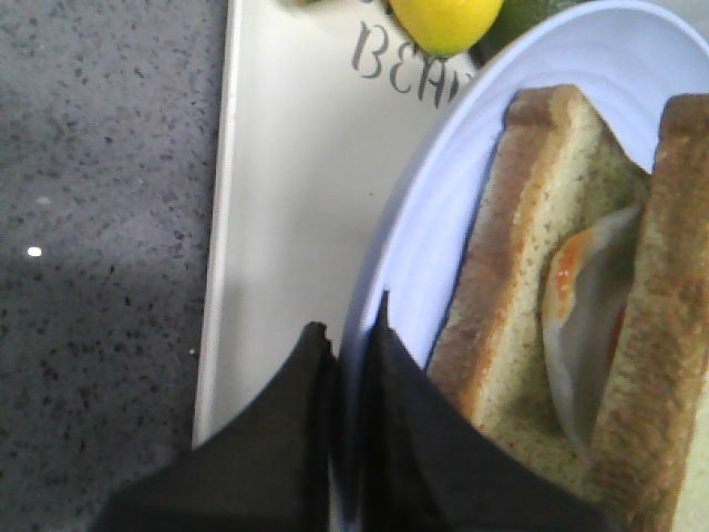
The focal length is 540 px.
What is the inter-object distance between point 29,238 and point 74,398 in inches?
1.76

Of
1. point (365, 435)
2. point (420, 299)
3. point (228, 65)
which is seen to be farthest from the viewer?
point (228, 65)

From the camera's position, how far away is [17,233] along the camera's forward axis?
0.147m

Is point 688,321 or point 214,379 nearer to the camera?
point 688,321

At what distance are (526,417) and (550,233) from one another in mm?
54

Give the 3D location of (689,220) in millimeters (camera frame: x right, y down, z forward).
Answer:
(85, -5, 139)

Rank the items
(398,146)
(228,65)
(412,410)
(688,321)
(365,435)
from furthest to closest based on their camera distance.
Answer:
(398,146) > (228,65) > (688,321) > (365,435) > (412,410)

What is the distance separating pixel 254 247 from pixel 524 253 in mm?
91

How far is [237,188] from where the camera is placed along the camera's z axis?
191 millimetres

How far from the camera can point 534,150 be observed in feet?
0.533

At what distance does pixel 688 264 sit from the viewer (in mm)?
136

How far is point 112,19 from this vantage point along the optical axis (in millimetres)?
177

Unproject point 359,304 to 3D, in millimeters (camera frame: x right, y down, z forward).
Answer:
(1, 13, 113)

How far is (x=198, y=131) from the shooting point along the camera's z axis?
0.188 meters

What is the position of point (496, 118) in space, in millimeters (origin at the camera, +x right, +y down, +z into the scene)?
(45, -39, 172)

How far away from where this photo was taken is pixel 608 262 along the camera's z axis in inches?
6.23

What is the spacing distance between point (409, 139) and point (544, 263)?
0.374ft

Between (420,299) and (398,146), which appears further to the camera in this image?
(398,146)

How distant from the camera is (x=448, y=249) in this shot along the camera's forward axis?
0.166m

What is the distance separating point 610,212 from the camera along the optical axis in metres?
0.174

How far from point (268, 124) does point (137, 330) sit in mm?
89

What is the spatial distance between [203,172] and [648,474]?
15.5 centimetres

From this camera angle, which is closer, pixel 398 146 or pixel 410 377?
pixel 410 377
